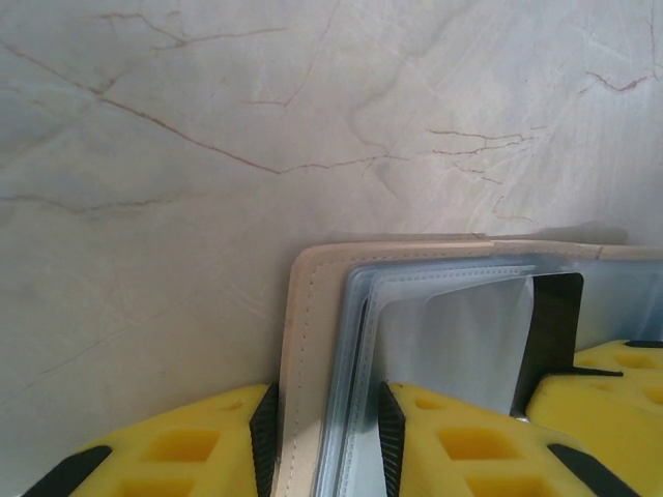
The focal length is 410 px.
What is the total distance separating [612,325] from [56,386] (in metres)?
0.172

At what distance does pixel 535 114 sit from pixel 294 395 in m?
0.090

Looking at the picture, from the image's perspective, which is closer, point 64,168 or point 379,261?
point 64,168

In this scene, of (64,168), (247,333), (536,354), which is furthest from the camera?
(536,354)

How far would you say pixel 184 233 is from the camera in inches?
2.77

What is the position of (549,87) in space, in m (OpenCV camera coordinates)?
(0.056, -0.041, 0.101)

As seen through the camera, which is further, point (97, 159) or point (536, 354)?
point (536, 354)

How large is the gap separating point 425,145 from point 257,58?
0.041 meters

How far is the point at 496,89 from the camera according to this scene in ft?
0.306

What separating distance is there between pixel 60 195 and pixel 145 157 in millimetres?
13

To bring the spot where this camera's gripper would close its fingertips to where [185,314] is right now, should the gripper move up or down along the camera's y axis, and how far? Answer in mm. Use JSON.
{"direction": "up", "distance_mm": 23}

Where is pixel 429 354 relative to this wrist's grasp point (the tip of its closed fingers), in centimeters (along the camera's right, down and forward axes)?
(2.5, -0.9, 1.0)

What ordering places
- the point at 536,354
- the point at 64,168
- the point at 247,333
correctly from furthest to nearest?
the point at 536,354, the point at 247,333, the point at 64,168

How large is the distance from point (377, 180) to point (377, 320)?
0.103ft

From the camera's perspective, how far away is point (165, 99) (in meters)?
0.062

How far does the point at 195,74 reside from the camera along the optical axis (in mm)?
63

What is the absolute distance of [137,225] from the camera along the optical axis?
6.6cm

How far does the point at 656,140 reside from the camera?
13.4 centimetres

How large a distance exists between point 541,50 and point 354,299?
0.243 feet

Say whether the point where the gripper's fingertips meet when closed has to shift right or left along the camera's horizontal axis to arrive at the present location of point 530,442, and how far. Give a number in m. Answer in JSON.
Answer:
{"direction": "right", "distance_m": 0.031}

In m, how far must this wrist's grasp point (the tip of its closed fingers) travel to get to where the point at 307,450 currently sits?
0.016

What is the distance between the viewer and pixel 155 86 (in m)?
0.061

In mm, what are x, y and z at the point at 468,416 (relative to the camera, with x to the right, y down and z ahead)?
(25, 29, 71)

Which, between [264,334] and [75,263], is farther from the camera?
[264,334]

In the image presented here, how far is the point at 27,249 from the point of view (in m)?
0.060

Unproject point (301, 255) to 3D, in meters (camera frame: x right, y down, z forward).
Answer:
(-0.005, 0.001, 0.082)

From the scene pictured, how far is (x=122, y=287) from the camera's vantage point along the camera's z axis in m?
0.068
